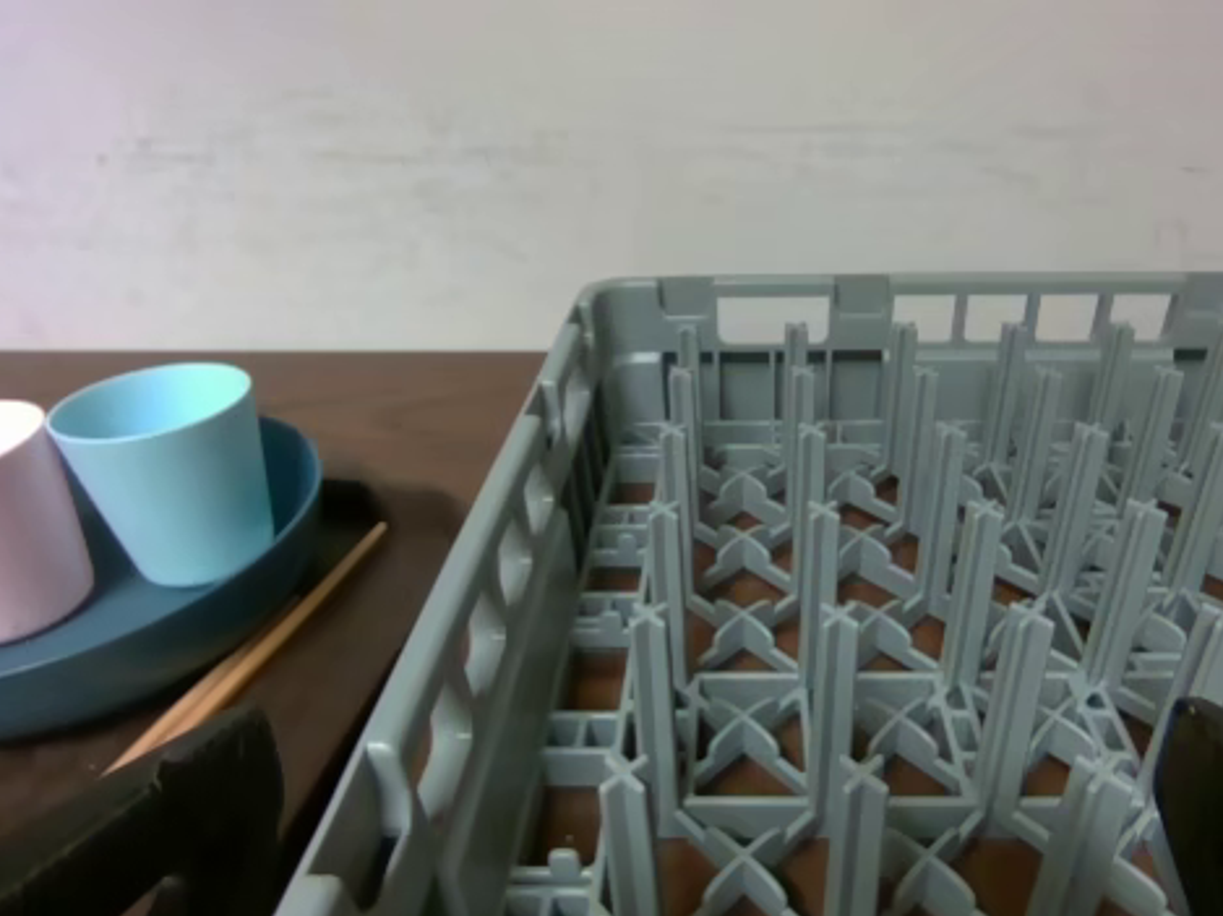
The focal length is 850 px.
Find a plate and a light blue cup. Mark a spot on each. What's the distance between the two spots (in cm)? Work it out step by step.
Plate: pixel (147, 630), depth ≈ 29.2 cm
Light blue cup: pixel (176, 531), depth ≈ 35.7 cm
Offset in the image plane ≈ 4.4 cm
Depth offset = 35.7 - 29.2 = 6.5 cm
Distance = √(offset in the image plane² + depth offset²) = √(4.4² + 6.5²) = 7.8 cm
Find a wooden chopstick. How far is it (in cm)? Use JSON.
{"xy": [228, 677], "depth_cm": 32.6}
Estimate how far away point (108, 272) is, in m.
0.61
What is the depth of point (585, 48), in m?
0.52
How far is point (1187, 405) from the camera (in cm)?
45.6
